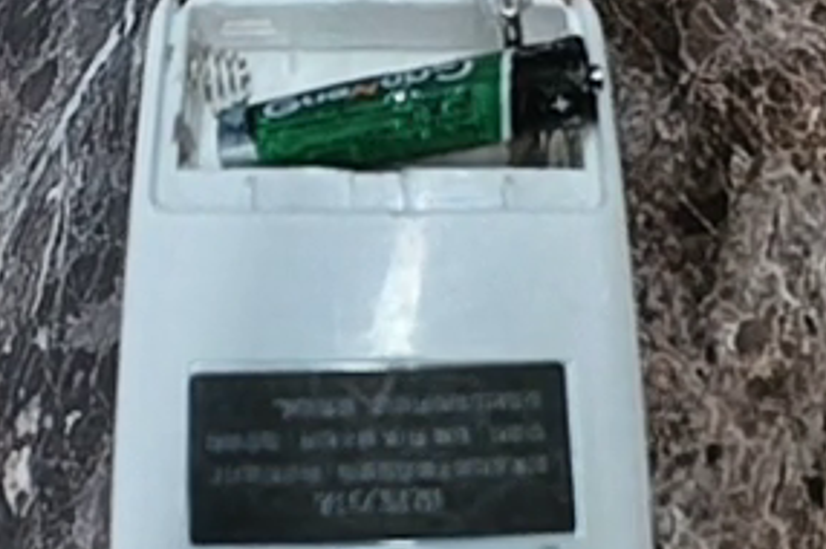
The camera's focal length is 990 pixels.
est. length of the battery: 0.043 m.
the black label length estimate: 0.036 m.
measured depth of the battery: 0.106 m.
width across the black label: 0.016 m.
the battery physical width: 0.010 m.
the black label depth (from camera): 0.093 m.
